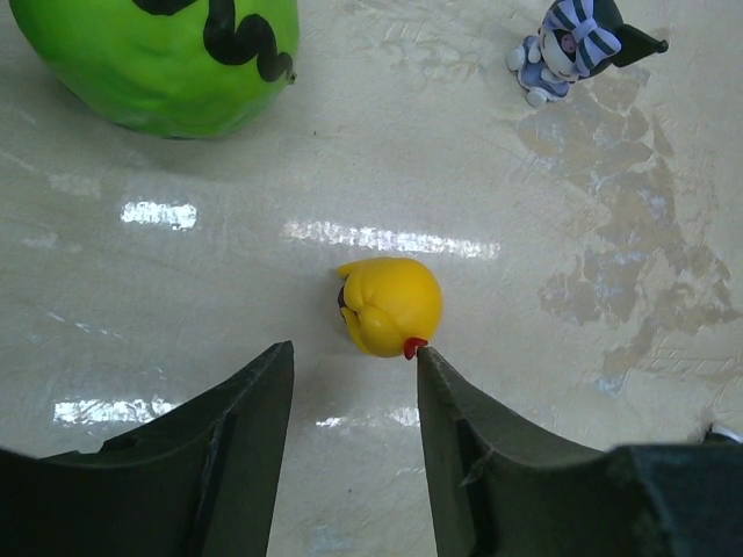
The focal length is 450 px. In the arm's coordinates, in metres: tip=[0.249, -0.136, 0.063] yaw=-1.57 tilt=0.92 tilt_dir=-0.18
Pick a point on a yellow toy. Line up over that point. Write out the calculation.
Yellow toy: pixel (390, 302)
Where the gripper would land: (329, 344)
Gap right in the image ≈ 0.011 m
Gap up in the image ≈ 0.018 m
Image right, in the arm's axes = (cos(yaw), sin(yaw)) = (cos(-1.57), sin(-1.57)) = (0.001, -1.000)
Image up, in the arm's axes = (-sin(yaw), cos(yaw)) = (1.000, 0.001)
Move = gap right * image right + gap up * image up = 0.011 * (0.001, -1.000) + 0.018 * (1.000, 0.001) = (0.018, -0.011) m
Goal = tip + move = (0.249, -0.136) + (0.018, -0.011) = (0.267, -0.147) m
Length of the move = sqrt(0.018^2 + (-0.011)^2) = 0.021 m
Lined up already (within 0.02 m)? 0.021 >= 0.02, so no
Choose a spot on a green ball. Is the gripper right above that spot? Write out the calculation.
Green ball: pixel (171, 69)
Where the gripper would land: (329, 344)
Gap right in the image ≈ -0.056 m
Gap up in the image ≈ 0.081 m
Image right, in the arm's axes = (cos(yaw), sin(yaw)) = (cos(-1.57), sin(-1.57)) = (0.001, -1.000)
Image up, in the arm's axes = (-sin(yaw), cos(yaw)) = (1.000, 0.001)
Move = gap right * image right + gap up * image up = -0.056 * (0.001, -1.000) + 0.081 * (1.000, 0.001) = (0.081, 0.056) m
Goal = tip + move = (0.249, -0.136) + (0.081, 0.056) = (0.330, -0.080) m
Length of the move = sqrt(0.081^2 + 0.056^2) = 0.098 m
Lined up (within 0.02 m)? 0.098 >= 0.02, so no
